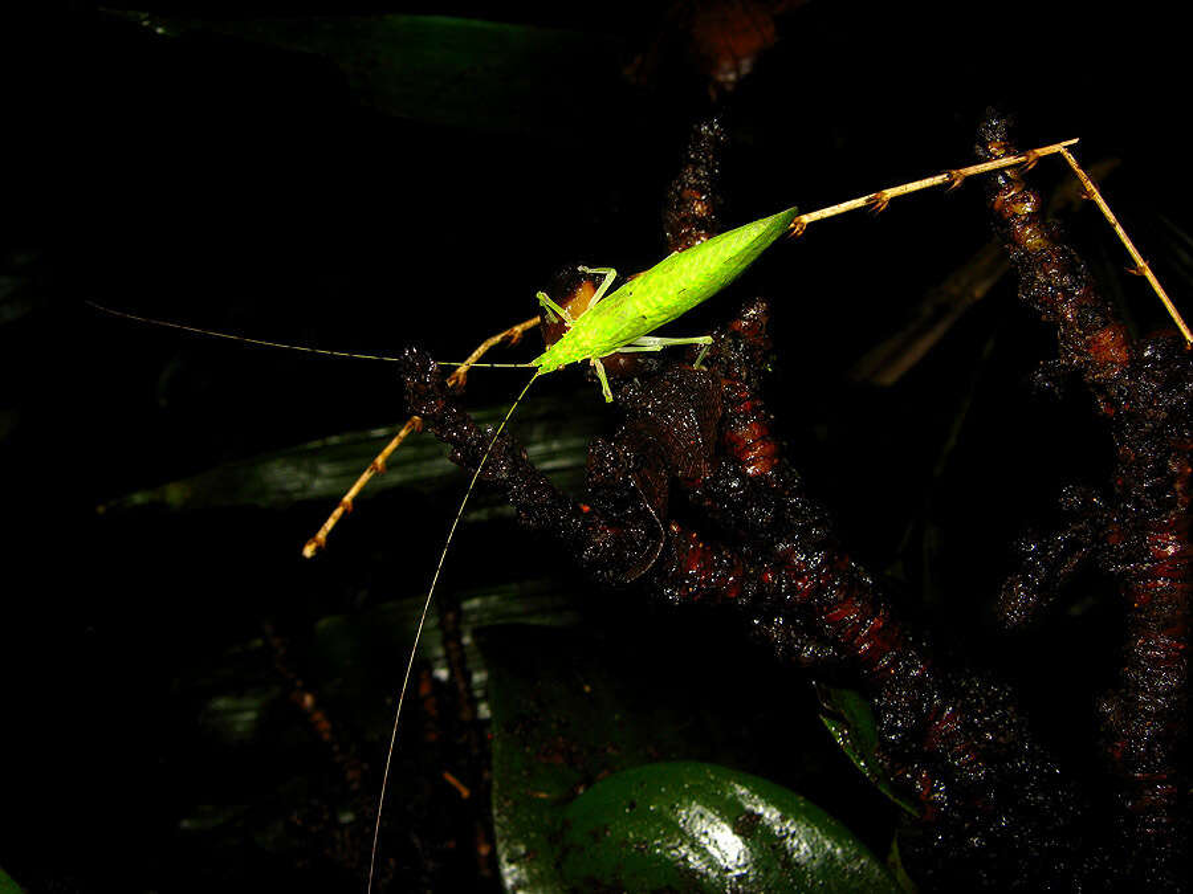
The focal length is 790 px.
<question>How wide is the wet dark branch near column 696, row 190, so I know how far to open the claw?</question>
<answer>0.9 centimetres</answer>
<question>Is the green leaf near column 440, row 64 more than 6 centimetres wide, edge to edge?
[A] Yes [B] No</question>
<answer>[B]</answer>
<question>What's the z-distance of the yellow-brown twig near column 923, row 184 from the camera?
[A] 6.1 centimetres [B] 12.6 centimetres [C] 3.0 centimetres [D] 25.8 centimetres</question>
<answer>[B]</answer>
